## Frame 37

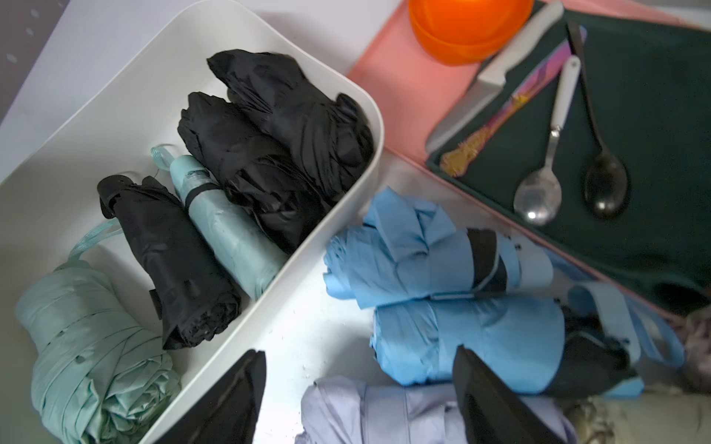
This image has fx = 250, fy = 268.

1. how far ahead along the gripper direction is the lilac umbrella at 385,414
about 35mm
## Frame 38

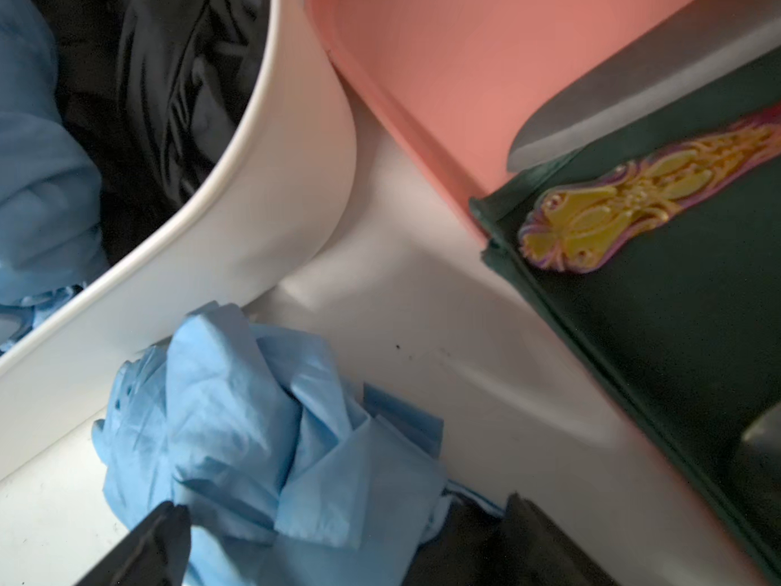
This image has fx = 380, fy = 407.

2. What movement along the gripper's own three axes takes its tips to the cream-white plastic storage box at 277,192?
18mm left; 67mm up; 42mm forward
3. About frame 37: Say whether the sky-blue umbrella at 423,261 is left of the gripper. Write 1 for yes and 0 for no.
0
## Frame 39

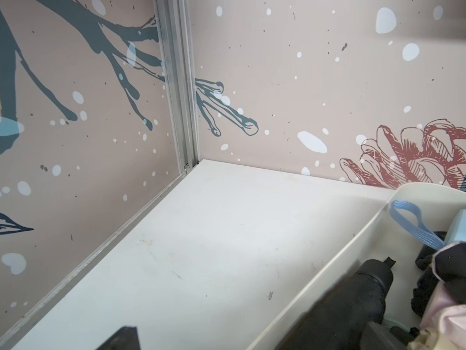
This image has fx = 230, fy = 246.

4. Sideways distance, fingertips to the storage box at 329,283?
61mm right
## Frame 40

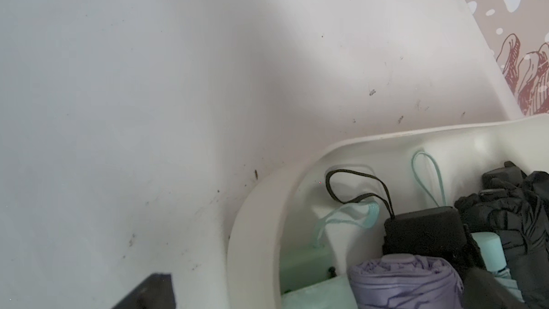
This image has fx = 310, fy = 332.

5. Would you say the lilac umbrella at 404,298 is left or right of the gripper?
right
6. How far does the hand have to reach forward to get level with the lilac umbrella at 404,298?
about 54mm
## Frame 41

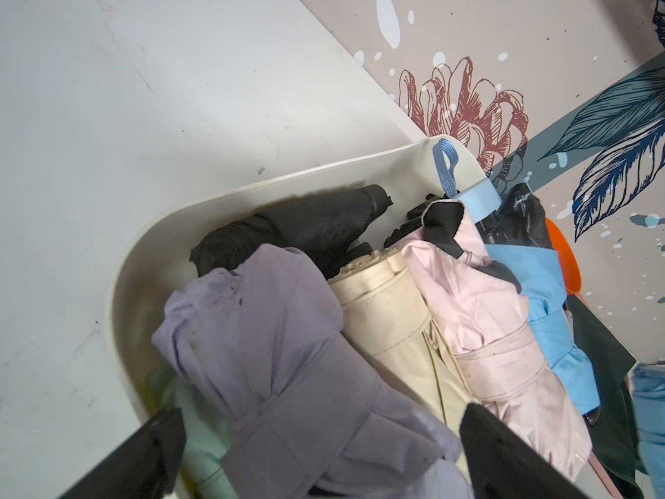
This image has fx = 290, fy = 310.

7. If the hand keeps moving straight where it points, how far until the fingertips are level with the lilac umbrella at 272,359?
about 18mm
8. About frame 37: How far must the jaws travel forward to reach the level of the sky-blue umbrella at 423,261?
about 92mm
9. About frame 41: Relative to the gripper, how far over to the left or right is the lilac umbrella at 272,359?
19mm left
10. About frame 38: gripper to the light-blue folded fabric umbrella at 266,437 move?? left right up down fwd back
16mm left; 28mm up; 2mm back
